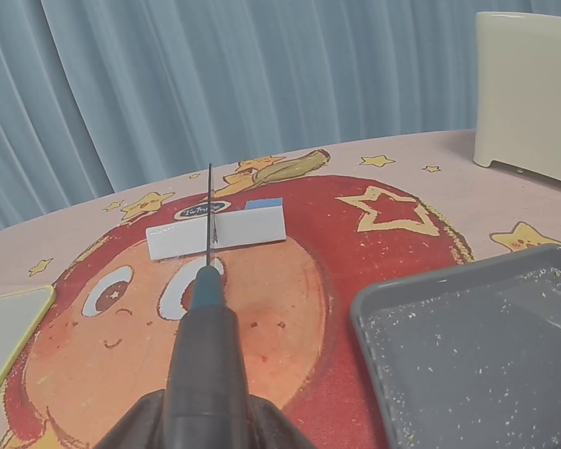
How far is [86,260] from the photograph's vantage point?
246 millimetres

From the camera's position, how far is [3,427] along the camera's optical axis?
82mm

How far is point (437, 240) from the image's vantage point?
0.191m

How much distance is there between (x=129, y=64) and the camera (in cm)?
74.1

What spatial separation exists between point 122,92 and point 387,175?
896 mm

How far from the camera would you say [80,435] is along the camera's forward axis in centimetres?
8.9

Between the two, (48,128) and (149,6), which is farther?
(48,128)

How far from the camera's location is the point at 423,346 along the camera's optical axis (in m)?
0.118

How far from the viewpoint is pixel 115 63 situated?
74.0 cm

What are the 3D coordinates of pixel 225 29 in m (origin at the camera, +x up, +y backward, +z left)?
(0.588, -0.733, 0.132)

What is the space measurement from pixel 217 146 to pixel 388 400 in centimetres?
90.6

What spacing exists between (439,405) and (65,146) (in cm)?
120.7

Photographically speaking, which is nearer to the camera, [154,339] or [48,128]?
[154,339]

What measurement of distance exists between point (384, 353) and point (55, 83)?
1166mm

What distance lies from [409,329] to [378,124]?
2.907 feet

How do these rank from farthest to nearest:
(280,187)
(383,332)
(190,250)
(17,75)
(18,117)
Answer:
(18,117)
(17,75)
(280,187)
(190,250)
(383,332)

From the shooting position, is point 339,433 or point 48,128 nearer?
point 339,433

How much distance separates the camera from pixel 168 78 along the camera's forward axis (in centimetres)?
82.3

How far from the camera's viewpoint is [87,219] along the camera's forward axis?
358mm

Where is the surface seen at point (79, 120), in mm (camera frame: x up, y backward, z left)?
(410, -809, 707)

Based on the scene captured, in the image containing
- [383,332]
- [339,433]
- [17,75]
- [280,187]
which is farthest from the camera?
[17,75]

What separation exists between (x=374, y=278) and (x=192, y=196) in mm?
258

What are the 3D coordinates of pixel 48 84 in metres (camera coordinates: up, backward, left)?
(0.535, -0.703, 0.776)
